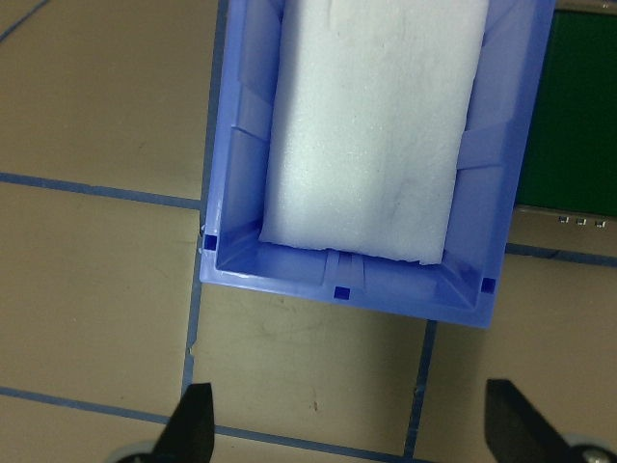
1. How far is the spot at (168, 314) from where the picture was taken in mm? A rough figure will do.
About 464 mm.
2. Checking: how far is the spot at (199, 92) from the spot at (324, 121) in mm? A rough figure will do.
About 132 mm.
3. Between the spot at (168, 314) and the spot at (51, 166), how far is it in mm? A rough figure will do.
About 192 mm.
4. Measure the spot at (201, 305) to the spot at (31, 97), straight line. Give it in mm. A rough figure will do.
About 269 mm.
